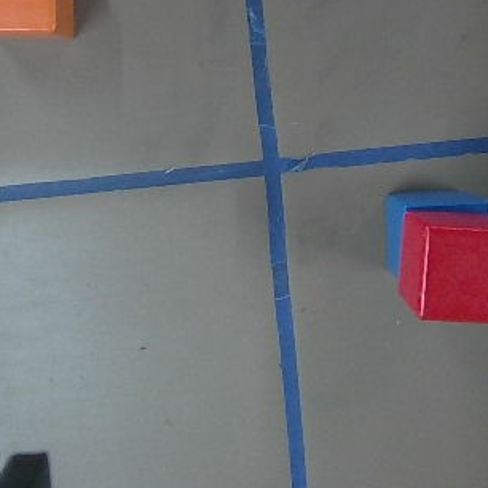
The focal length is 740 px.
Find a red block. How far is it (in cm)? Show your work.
Location: (460, 257)
Endpoints: (455, 321), (463, 213)
Size in the image = √((463 - 455)² + (321 - 213)²) = 108 px
Actual size ≈ 5.6 cm
Depth = focal length · actual size / size in the image = 740 · 5.6 / 108 = 38.4 cm
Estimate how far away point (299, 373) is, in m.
0.48
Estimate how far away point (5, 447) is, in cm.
49.3
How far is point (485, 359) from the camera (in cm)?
47.5
